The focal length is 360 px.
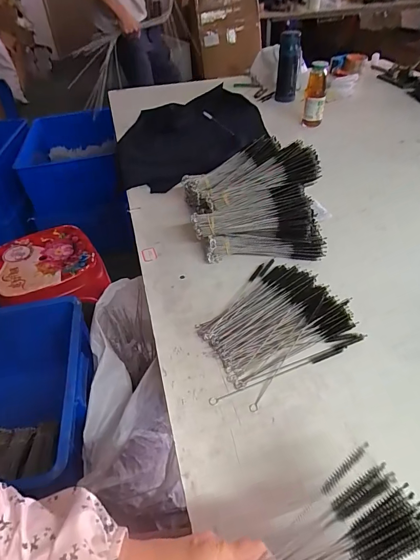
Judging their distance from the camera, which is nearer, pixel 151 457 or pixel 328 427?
pixel 328 427

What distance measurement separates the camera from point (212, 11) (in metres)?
2.17

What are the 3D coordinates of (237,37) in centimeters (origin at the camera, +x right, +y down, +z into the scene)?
(17.8, -154.9, 231.5)

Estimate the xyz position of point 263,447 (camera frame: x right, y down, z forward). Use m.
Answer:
(0.060, 0.187, 0.406)

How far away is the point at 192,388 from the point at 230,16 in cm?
243.9

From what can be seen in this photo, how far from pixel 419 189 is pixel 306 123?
44.4 centimetres

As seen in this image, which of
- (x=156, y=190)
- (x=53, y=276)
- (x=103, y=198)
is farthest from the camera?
(x=103, y=198)

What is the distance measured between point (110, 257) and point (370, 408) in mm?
1585

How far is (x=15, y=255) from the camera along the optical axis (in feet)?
3.44

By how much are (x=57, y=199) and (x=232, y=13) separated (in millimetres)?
1571

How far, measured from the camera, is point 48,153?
189.2 centimetres

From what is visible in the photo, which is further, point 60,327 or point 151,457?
point 60,327

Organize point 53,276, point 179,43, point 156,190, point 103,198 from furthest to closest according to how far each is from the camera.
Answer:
point 179,43 > point 103,198 > point 53,276 > point 156,190

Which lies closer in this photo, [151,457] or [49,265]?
[151,457]

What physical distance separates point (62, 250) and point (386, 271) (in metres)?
0.86

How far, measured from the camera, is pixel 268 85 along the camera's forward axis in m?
1.31

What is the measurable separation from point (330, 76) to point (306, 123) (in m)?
0.46

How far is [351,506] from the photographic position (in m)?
0.28

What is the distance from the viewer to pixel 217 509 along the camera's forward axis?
36.2 cm

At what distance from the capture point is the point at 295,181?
61.8cm

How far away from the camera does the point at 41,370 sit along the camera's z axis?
979mm

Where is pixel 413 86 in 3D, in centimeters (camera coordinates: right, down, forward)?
(69.7, -66.2, 124.1)

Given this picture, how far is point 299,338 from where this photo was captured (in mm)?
504
